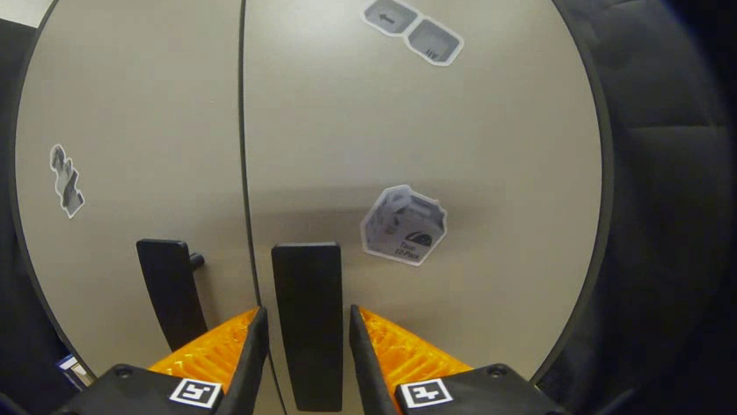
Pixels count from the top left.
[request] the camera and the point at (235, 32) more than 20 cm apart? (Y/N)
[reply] N
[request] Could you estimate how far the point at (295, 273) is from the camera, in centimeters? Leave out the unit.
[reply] 12.5
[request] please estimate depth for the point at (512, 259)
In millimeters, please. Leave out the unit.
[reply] 200
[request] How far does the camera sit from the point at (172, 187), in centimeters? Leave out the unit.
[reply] 14.4
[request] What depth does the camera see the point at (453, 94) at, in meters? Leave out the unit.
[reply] 0.163
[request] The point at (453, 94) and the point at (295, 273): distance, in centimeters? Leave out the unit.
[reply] 15.1
